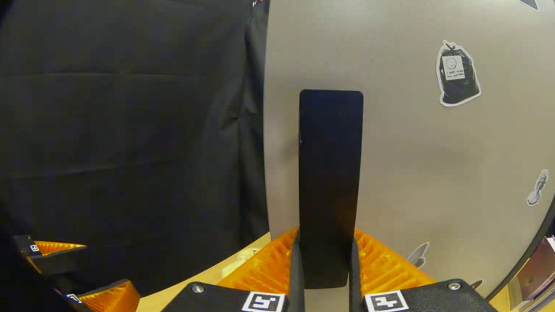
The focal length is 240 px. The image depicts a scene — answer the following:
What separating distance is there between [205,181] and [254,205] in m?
0.240

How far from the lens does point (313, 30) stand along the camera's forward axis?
126 mm

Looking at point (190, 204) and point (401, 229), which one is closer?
point (401, 229)

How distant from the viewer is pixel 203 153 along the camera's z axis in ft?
2.927

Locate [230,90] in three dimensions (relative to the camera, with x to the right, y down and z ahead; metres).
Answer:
(-0.198, -0.293, 0.911)

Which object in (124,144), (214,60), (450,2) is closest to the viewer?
(450,2)

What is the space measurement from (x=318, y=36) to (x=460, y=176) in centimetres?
14.2

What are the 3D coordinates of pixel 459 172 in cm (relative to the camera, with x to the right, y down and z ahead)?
(12.0, 1.7, 12.2)

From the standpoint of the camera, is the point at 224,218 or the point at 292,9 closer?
the point at 292,9

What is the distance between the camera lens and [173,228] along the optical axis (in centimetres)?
82.2

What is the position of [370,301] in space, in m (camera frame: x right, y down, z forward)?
(0.029, 0.062, 0.065)

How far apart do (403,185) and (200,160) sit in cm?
84.5

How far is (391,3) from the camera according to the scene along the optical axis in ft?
0.356

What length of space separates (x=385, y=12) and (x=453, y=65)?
62mm

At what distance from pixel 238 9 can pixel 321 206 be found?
1.122 meters

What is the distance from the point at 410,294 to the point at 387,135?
0.103 metres

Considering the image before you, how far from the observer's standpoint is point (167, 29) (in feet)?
2.369

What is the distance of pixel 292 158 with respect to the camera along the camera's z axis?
140 mm

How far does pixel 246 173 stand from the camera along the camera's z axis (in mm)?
970

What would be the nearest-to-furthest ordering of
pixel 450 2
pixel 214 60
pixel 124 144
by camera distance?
1. pixel 450 2
2. pixel 124 144
3. pixel 214 60

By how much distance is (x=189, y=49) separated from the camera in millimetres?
790

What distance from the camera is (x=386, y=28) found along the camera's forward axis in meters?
0.114

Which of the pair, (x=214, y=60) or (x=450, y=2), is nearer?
(x=450, y=2)
